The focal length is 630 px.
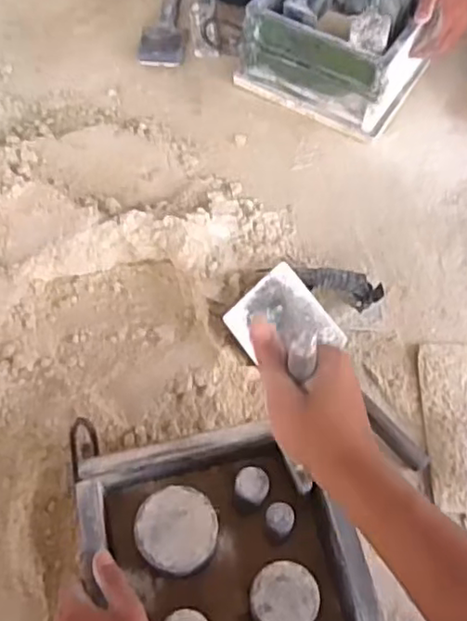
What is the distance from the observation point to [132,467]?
1.971 feet

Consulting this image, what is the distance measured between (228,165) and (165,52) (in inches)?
10.13

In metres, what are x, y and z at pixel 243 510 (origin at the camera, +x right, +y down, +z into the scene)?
(0.011, 0.208, 0.659)

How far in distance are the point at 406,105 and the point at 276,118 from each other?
20.4 cm

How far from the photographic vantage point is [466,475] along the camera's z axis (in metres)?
0.72

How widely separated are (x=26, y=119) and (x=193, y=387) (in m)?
0.53

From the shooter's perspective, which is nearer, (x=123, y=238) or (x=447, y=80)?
(x=123, y=238)

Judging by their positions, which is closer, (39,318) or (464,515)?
(464,515)

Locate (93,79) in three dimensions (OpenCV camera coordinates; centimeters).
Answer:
(-22.9, -37.8, 103.7)

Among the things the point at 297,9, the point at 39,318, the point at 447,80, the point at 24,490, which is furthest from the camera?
the point at 447,80

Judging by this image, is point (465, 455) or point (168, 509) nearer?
point (168, 509)

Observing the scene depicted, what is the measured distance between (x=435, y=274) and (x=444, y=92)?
327mm

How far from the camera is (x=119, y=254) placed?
818 mm

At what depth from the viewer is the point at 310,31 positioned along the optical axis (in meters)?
0.87

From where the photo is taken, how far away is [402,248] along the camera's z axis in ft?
2.85

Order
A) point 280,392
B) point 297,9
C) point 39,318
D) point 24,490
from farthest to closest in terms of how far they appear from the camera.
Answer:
point 297,9, point 39,318, point 24,490, point 280,392

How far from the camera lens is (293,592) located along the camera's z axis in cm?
55.0

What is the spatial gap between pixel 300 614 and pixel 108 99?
31.57 inches

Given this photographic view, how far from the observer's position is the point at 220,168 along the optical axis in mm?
919

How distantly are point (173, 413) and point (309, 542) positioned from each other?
0.21 meters

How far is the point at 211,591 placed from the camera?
1.954ft

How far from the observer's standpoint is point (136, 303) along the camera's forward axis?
2.679ft

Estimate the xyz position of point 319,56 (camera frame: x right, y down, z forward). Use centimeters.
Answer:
(12.1, -35.8, 88.4)
